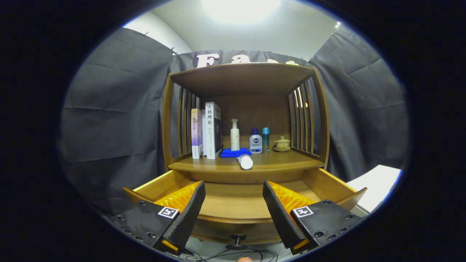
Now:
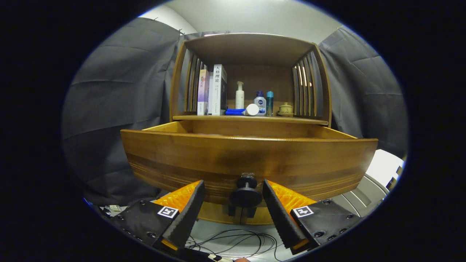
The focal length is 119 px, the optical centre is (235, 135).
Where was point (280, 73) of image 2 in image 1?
[276, 102]
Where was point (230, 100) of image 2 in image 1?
[226, 137]
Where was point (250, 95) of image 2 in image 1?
[245, 129]
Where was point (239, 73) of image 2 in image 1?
[233, 105]
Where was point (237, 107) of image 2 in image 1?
[233, 147]
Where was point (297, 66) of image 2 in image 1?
[293, 93]
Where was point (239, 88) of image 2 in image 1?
[234, 126]
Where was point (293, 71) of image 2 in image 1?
[290, 98]
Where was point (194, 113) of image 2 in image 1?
[189, 156]
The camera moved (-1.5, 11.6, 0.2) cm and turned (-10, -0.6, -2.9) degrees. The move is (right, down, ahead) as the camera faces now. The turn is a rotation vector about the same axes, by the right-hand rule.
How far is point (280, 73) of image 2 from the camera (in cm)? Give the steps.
Same point in image 1: (276, 102)
Lens distortion: too large to triangulate
Estimated depth ≈ 59.7 cm
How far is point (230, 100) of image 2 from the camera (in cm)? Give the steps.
Same point in image 1: (226, 137)
Lens distortion: too large to triangulate
Estimated depth ≈ 66.4 cm
